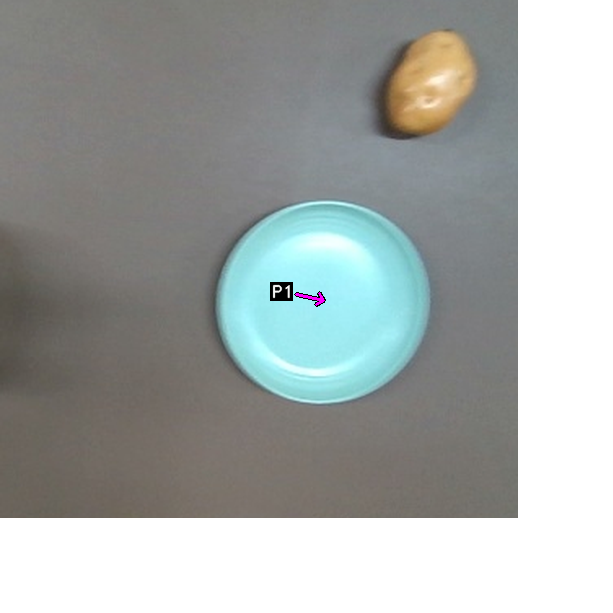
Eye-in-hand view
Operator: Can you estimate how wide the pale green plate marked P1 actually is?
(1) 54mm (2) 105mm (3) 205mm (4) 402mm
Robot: 3
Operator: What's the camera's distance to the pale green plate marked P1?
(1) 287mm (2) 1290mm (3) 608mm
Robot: 3
